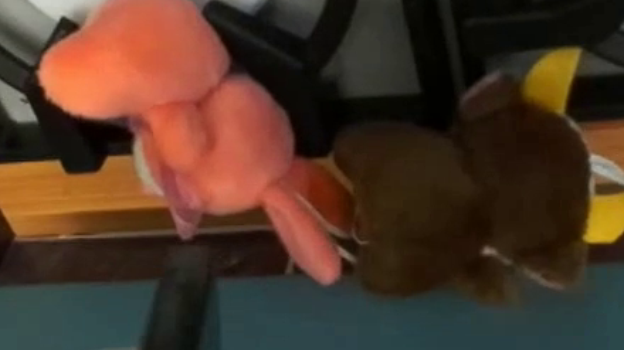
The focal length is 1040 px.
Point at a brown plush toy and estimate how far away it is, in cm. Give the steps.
Location: (420, 201)
Edge pixels: (358, 244), (588, 160)
Size in the image = sqrt((588 - 358)^2 + (244 - 160)^2) = 245 px
True size ≈ 5.8 cm
Distance from the camera = focal length * true size / size in the image = 1040 * 5.8 / 245 = 24.6 cm
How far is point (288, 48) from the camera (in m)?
0.246
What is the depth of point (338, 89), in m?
0.263
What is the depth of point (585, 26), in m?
0.230
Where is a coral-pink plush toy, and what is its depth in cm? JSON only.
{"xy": [243, 145], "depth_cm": 23.8}
